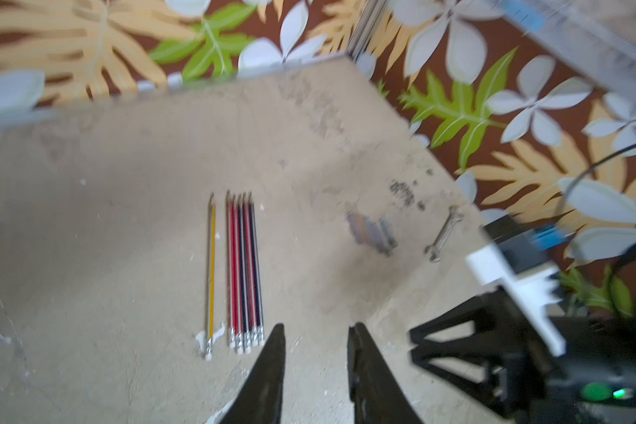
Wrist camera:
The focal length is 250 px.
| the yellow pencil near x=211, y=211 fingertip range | 287mm |
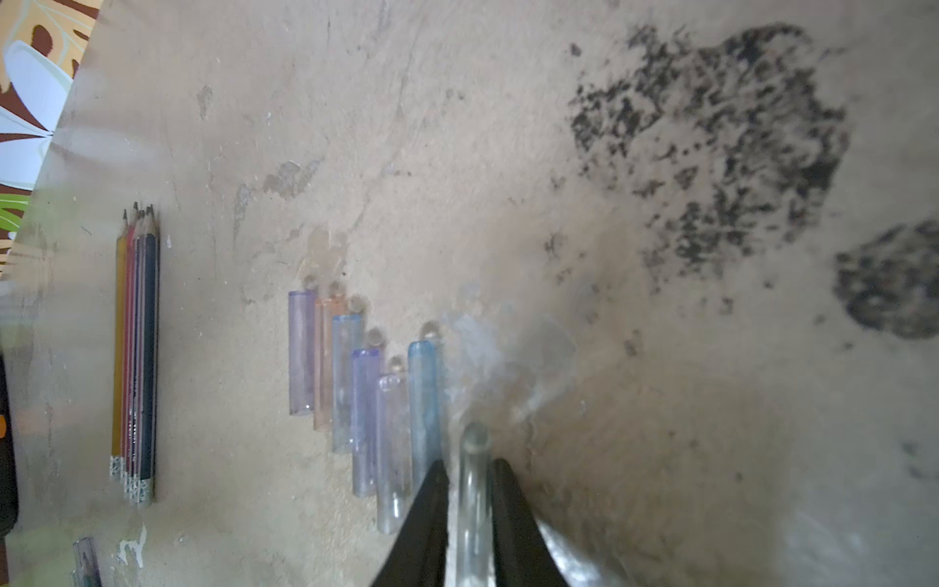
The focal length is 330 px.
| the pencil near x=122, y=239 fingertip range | 305mm |
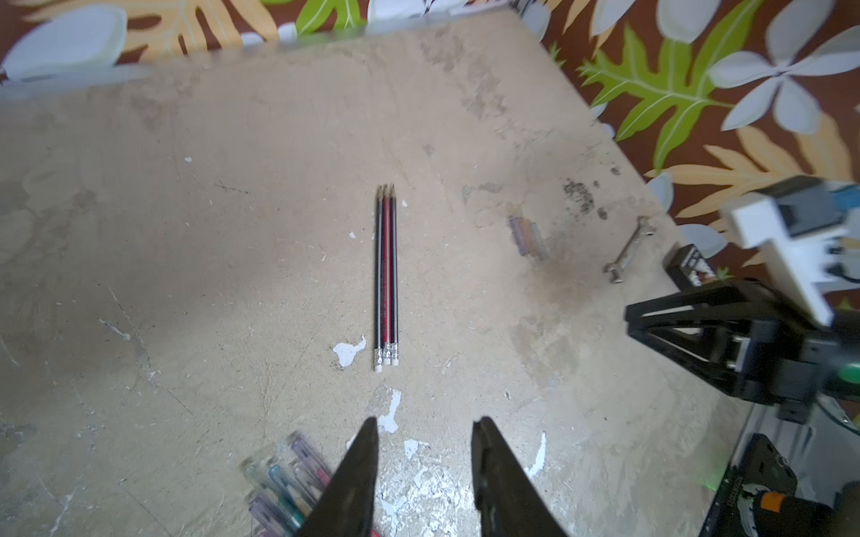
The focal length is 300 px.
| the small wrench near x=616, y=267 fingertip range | 422mm |
